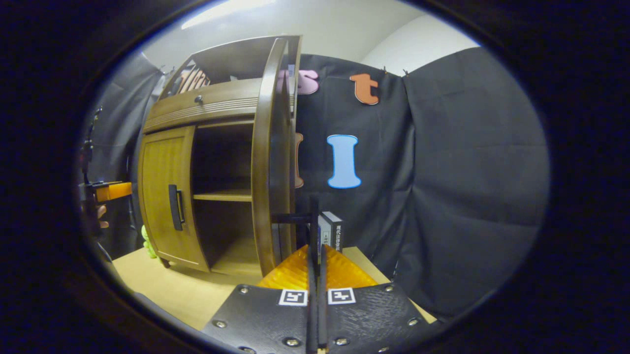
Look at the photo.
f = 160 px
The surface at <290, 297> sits six centimetres from the camera.
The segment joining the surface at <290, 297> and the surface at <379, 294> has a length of four centimetres.
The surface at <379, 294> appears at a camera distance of five centimetres.
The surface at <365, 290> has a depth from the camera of six centimetres.
